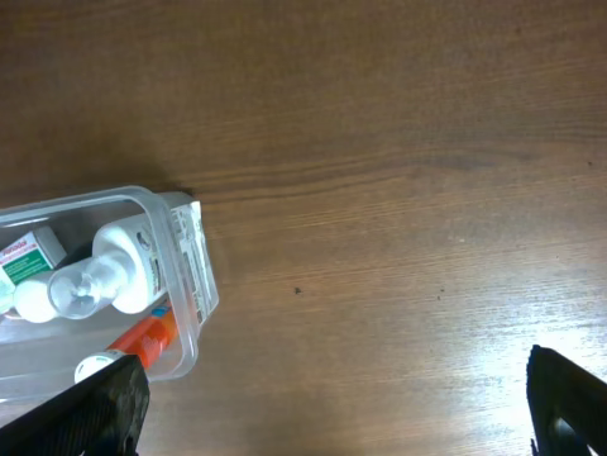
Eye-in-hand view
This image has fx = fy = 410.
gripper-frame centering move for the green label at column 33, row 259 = left by 23.5 cm, down by 9.1 cm
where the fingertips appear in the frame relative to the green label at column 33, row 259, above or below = below
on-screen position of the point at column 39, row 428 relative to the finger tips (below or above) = below
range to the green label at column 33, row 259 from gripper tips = 33.3 cm
